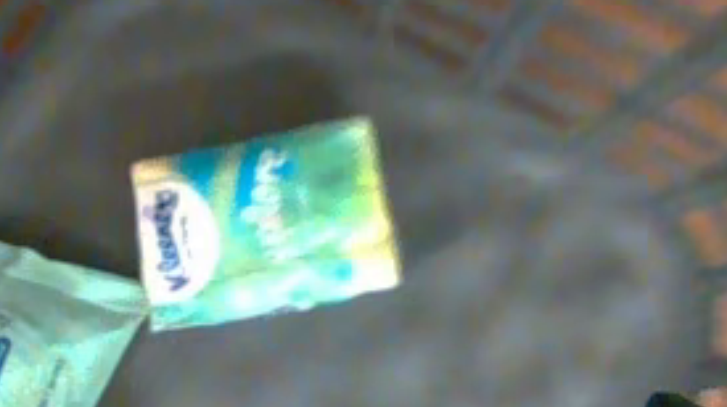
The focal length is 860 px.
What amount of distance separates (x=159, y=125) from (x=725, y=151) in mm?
164

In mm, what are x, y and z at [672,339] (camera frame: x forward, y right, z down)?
(269, 88, 39)

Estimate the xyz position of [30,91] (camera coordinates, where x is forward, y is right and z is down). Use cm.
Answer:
(27.5, -11.2, -3.8)

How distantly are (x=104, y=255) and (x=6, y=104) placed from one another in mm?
60

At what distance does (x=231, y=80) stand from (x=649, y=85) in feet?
0.427

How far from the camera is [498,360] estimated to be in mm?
276

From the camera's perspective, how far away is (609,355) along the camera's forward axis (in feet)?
0.909

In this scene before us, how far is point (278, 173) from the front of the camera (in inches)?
9.94

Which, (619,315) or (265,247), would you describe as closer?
(265,247)

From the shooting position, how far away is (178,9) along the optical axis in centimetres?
28.1

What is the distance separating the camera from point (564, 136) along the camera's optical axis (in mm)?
268

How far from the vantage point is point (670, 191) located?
25.7 cm

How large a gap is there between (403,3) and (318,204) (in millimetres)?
61

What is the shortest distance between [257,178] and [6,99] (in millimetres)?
93

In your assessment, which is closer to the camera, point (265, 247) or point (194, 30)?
point (265, 247)

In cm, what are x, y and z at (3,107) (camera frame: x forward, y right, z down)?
(27.1, -12.0, -3.2)

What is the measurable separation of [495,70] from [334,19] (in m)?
0.057

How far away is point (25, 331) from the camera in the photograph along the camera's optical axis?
0.821 ft

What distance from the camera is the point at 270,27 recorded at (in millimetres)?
280

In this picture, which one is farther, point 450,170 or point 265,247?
point 450,170

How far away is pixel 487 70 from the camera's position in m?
0.251
